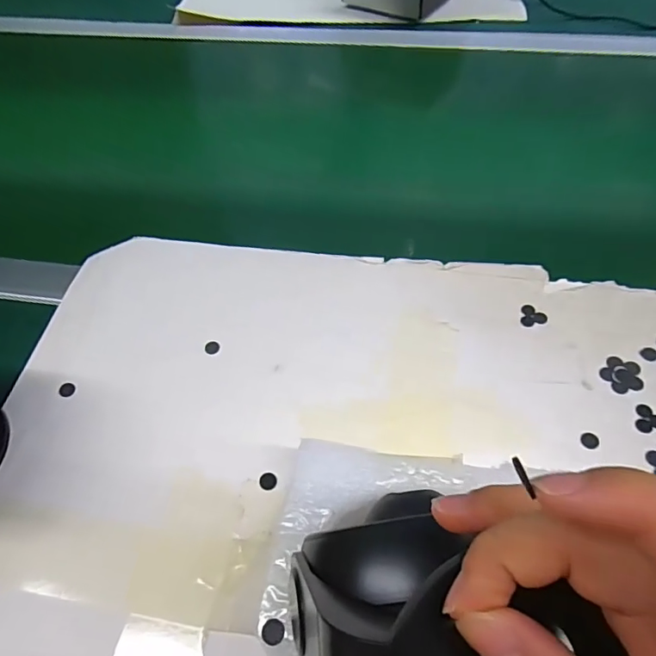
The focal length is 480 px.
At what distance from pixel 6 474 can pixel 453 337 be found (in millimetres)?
307

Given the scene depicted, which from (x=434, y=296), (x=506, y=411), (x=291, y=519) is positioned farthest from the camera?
(x=434, y=296)

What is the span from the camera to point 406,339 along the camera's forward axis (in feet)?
1.127

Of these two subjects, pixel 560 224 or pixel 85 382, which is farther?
pixel 560 224

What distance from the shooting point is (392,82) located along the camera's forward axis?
1.117 metres

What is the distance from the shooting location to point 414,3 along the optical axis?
61.2 centimetres

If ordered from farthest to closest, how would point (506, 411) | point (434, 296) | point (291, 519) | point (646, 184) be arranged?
point (646, 184) → point (434, 296) → point (506, 411) → point (291, 519)

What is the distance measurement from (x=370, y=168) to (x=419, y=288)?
96.0 centimetres

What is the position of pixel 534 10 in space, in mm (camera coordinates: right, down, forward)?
(268, -412, 621)

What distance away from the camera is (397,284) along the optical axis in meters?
0.374

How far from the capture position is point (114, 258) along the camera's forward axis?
387mm

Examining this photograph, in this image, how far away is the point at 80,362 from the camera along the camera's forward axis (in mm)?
345

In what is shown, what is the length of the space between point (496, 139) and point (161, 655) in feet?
4.029

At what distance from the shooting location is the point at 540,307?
1.153ft

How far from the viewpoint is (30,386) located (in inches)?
13.12

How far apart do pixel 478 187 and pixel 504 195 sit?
0.246 ft

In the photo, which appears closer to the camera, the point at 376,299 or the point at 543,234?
the point at 376,299

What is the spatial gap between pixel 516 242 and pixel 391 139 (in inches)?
17.03

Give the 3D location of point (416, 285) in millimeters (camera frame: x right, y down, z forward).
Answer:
(68, -33, 370)

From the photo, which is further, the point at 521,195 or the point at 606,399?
the point at 521,195

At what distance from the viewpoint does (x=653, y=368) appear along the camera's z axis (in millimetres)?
320

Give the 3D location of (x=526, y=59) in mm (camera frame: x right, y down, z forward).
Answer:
(439, -593, 1057)

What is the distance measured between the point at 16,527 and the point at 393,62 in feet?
3.727
